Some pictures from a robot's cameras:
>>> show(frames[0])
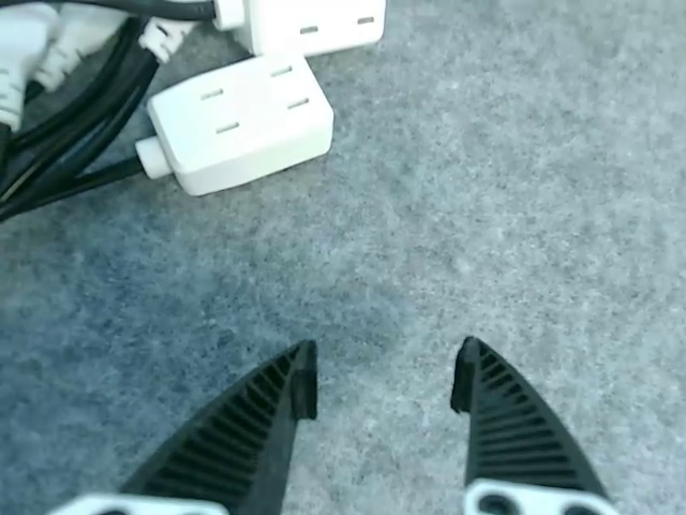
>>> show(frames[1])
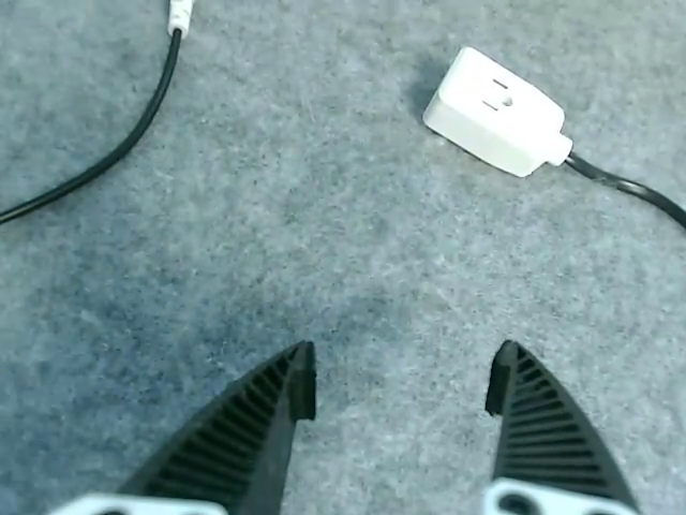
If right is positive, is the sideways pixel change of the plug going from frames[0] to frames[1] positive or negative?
Positive.
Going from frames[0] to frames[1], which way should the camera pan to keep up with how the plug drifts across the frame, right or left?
Right.
